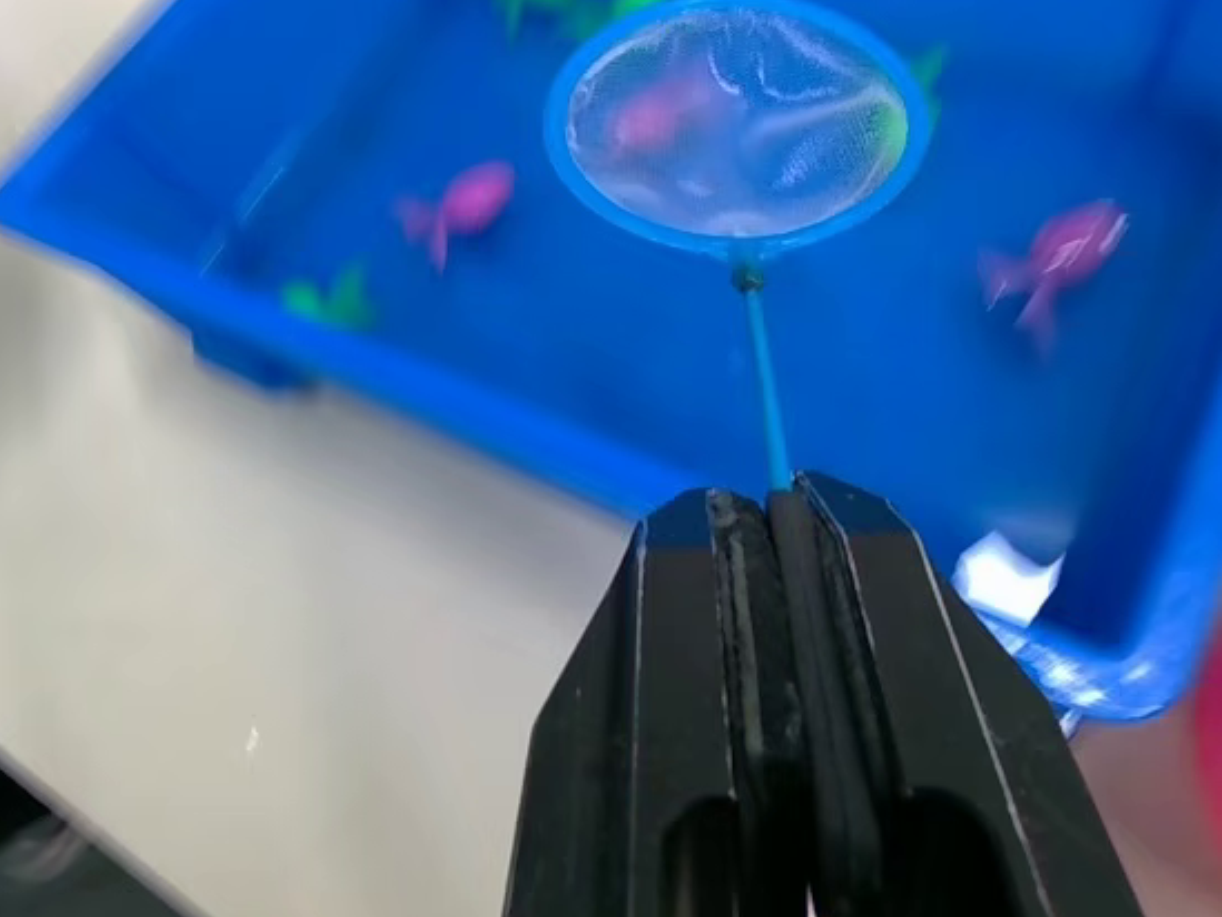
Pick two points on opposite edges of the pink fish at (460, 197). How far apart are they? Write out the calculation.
Actual size ≈ 3.8 cm
Endpoints: (414, 242), (499, 160)
Size in the image = √((499 - 414)² + (242 - 160)²) = 118 px
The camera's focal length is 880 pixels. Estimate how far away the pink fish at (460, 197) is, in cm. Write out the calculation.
Depth = focal length · actual size / size in the image = 880 · 3.8 / 118 = 28.3 cm
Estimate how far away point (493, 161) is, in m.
0.286
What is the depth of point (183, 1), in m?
0.247
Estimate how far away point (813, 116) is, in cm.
18.5
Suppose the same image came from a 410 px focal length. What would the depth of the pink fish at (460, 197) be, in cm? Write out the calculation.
Depth = focal length · actual size / size in the image = 410 · 3.8 / 118 = 13.2 cm
